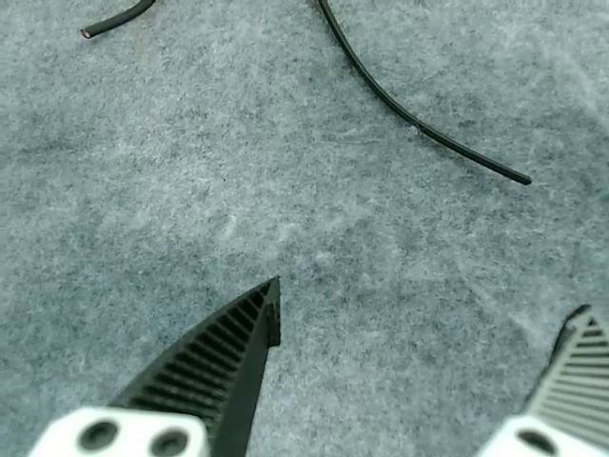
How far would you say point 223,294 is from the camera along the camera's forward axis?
173 millimetres

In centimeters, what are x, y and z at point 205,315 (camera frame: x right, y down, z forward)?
(-4.0, 3.5, 17.2)

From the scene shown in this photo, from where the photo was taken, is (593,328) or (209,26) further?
(209,26)

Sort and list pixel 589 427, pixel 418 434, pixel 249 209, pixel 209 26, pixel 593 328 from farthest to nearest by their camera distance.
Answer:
pixel 209 26
pixel 249 209
pixel 418 434
pixel 593 328
pixel 589 427

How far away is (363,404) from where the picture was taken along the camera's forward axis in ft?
0.530

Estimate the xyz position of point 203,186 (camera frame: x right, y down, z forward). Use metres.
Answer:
(-0.043, -0.019, 0.185)

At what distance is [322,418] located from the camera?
16.1 centimetres

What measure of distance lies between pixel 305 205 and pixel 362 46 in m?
0.078

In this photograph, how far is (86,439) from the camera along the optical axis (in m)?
0.072

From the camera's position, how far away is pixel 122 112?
0.646ft

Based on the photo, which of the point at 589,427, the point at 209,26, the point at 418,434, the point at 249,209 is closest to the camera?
the point at 589,427

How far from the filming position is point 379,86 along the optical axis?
0.610 feet

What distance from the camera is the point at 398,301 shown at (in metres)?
0.168

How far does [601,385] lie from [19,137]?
0.233 m

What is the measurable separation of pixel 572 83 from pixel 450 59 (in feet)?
0.168

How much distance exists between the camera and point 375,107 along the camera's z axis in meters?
0.187

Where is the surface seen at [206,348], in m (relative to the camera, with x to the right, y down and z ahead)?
(-0.022, 0.027, 0.098)

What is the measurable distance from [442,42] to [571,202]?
0.087 metres

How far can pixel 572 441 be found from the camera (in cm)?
6.9

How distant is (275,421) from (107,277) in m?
0.090

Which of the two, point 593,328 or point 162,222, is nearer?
point 593,328

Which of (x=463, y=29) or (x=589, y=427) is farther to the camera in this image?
(x=463, y=29)

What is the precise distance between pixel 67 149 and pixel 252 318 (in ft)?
0.449
